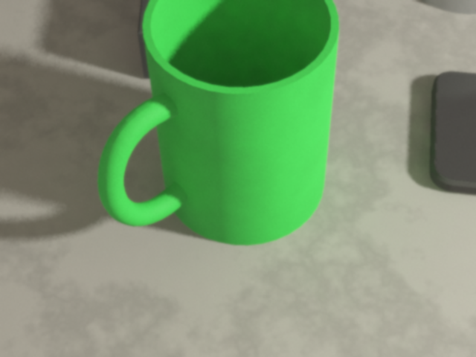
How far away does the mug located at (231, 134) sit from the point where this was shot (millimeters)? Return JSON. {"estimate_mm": 339}
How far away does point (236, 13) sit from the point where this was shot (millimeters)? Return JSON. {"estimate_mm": 385}
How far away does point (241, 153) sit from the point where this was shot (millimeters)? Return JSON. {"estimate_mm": 348}
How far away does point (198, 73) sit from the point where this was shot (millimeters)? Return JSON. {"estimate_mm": 405}
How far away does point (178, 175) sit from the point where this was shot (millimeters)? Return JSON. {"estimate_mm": 378}
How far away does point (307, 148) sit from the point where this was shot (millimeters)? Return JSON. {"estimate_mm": 362}
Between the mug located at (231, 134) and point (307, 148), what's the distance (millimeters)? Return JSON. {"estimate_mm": 38}
